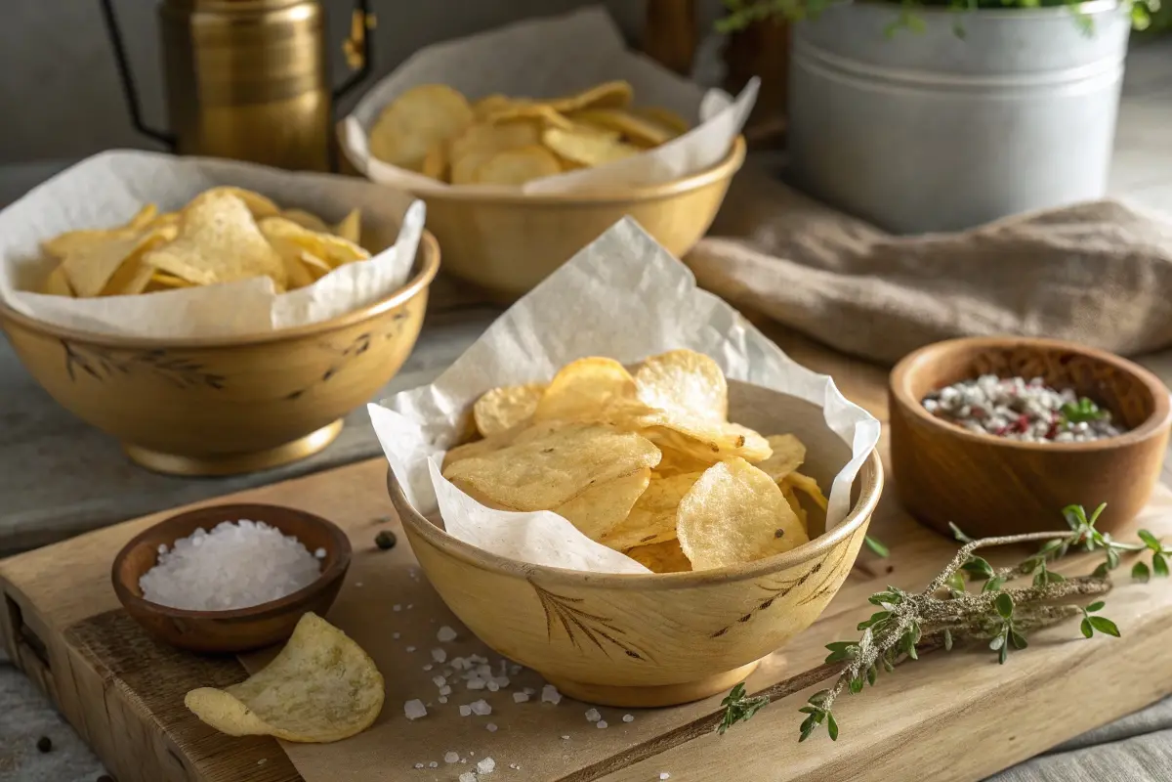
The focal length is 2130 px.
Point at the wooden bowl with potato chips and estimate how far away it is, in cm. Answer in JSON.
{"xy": [655, 512], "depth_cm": 65.6}
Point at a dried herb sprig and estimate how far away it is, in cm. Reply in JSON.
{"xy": [972, 611], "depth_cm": 67.4}
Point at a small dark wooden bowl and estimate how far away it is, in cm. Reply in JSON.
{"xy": [234, 619], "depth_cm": 66.4}
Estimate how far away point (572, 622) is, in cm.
61.4
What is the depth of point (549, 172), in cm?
91.0
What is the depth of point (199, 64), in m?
0.930
